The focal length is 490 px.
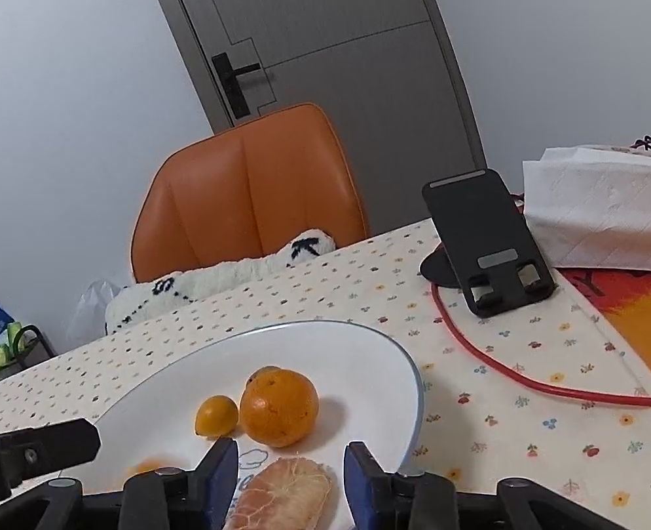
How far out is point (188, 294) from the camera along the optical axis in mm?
787

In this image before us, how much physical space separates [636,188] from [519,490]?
0.268 m

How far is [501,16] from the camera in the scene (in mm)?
1153

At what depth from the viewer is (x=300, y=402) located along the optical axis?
0.798 ft

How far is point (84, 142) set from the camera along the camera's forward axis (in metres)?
1.596

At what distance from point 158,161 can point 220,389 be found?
151.5 centimetres

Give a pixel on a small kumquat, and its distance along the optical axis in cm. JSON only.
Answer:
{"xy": [217, 416], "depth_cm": 27.1}

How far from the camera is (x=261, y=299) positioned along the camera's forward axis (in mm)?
479

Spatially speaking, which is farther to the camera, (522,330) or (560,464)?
(522,330)

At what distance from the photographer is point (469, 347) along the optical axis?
28.3cm

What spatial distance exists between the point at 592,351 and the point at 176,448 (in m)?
0.253

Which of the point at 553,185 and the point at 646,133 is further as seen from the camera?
the point at 646,133

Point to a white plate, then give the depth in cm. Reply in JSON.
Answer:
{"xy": [360, 360], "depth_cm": 26.7}

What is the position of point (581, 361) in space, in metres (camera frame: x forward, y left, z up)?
(0.236, -0.140, -0.047)

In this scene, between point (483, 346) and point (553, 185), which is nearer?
point (483, 346)

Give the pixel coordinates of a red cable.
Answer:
(537, 384)

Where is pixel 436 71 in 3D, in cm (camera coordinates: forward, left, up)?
(162.3, -39.7, 69.5)

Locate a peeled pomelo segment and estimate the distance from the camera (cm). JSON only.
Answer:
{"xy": [278, 519], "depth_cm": 18.0}

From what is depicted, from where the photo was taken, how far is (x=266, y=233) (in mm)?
852

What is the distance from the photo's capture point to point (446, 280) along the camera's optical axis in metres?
0.375

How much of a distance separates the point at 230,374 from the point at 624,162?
0.978ft
